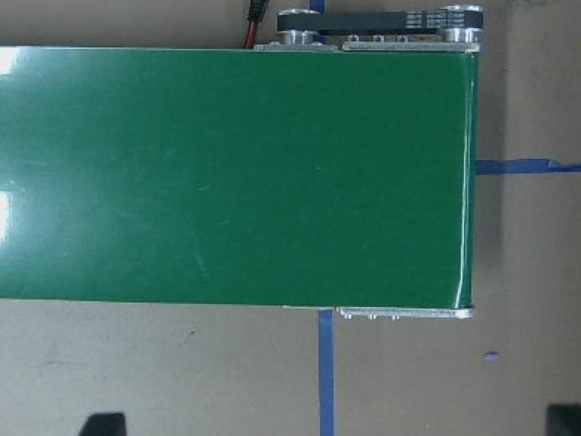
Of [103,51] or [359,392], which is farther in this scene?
[359,392]

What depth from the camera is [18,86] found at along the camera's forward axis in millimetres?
401

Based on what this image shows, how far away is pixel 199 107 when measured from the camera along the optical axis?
1.314ft

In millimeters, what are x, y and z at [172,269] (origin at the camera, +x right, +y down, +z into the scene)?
(-71, 30, 414)

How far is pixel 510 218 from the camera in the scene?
0.48m

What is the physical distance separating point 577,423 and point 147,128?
0.32 meters

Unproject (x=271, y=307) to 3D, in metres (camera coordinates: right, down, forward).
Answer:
(-0.013, 0.062, 0.485)

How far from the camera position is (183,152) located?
405mm

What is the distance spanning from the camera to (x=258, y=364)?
490 millimetres

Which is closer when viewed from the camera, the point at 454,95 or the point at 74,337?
the point at 454,95

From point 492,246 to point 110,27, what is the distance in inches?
11.95

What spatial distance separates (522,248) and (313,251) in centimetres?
16.2

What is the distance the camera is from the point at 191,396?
494 millimetres

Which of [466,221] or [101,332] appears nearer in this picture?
[466,221]

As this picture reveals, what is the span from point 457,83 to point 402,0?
0.09 m

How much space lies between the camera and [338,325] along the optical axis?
486 millimetres

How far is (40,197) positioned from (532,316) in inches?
13.27

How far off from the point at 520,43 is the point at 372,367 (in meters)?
0.25

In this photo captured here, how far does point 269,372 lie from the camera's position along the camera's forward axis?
1.610 feet

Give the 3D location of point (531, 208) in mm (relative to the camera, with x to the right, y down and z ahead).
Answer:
(166, -7, 475)

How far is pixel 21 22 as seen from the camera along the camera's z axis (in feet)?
1.50
